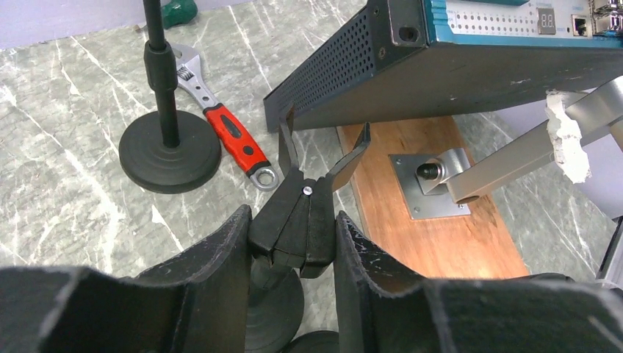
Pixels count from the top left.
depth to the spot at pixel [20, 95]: 35.3 centimeters
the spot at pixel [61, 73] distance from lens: 38.2 centimeters
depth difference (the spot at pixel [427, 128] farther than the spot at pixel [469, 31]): 35.0 centimeters
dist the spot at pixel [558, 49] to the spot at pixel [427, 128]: 31.4 centimeters
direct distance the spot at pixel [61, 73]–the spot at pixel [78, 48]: 4.8 centimeters
